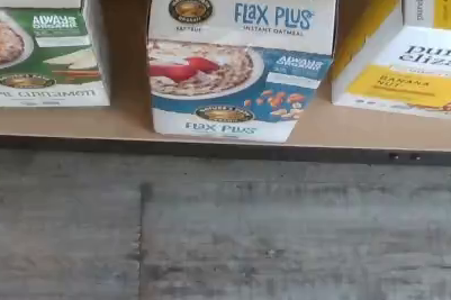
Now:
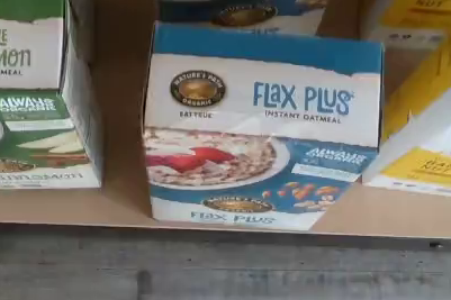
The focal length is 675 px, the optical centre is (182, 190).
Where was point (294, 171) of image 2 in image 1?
[268, 80]
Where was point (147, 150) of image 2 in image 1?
[150, 60]
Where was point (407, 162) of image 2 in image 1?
[365, 78]
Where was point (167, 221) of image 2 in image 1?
[165, 134]
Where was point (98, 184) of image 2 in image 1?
[107, 103]
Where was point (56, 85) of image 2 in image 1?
[78, 5]
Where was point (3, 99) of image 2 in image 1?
[36, 17]
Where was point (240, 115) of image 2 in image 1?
[224, 29]
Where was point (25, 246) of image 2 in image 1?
[43, 161]
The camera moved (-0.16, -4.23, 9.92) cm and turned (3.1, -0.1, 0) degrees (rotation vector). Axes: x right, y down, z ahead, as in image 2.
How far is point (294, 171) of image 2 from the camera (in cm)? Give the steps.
Match in image 1: (268, 80)
Lens distortion: small
Corrected for the turn = (268, 80) rotated by (-3.1, 0.1, 0) degrees = (269, 117)
Disparity in y = 117 - 171 = -54 px
Pixels from centre = 117 - 190 = -73 px
Depth = (focal length · move down - pixels from centre · move ahead) / disparity = (675 · (-4.23) - (-73) · 9.92) / (-54) = (-2855.25 - (-724.16)) / (-54) = -2131.09 / (-54) = 39.5 cm
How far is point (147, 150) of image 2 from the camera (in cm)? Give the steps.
Match in image 1: (150, 60)
Lens distortion: small
Corrected for the turn = (150, 60) rotated by (-3.1, 0.1, 0) degrees = (151, 98)
Disparity in y = 98 - 150 = -52 px
Pixels from centre = 98 - 190 = -92 px
Depth = (focal length · move down - pixels from centre · move ahead) / disparity = (675 · (-4.23) - (-92) · 9.92) / (-52) = (-2855.25 - (-912.64)) / (-52) = -1942.61 / (-52) = 37.4 cm
